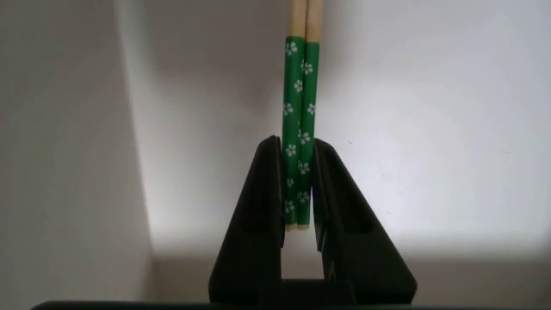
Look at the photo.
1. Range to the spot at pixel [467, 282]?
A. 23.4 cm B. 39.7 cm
A. 23.4 cm
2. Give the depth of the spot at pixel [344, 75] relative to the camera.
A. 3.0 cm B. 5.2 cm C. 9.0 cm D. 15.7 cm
D. 15.7 cm
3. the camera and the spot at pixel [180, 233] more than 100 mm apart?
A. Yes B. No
A. Yes
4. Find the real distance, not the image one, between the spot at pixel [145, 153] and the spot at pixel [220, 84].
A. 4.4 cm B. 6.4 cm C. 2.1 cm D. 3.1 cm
B. 6.4 cm
